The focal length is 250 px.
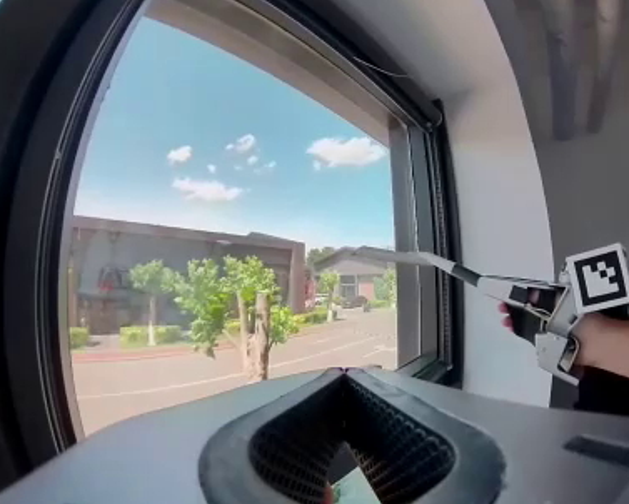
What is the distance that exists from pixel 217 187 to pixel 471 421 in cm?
40.6

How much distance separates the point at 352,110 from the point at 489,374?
845 mm

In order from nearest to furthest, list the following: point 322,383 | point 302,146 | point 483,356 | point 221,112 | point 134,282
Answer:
point 322,383
point 134,282
point 221,112
point 302,146
point 483,356

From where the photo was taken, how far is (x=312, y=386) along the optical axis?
3.60 inches

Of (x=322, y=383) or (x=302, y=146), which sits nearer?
(x=322, y=383)

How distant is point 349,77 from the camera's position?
1.787 feet

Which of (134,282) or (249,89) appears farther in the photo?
(249,89)

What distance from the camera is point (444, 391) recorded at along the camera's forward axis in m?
0.08

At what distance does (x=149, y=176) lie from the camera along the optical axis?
1.005ft

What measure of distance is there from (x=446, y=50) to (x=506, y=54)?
0.605ft

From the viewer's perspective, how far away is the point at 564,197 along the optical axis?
1.08 meters

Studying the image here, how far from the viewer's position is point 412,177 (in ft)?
2.49

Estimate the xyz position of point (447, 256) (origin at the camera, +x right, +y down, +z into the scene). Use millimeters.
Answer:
(395, 14, 686)

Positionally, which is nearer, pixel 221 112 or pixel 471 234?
pixel 221 112

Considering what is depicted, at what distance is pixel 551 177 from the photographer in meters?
1.15

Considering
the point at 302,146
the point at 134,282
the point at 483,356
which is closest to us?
the point at 134,282

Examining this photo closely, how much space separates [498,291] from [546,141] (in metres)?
1.72

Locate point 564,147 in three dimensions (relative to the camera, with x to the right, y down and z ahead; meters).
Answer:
(1.563, -0.664, 1.072)

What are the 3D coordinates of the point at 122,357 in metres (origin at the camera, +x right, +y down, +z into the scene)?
(-0.250, 0.136, 0.278)

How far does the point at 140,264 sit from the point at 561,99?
5.735 ft

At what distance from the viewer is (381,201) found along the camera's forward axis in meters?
0.69

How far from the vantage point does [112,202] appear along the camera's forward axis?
27.2 cm

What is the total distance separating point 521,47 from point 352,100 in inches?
31.64
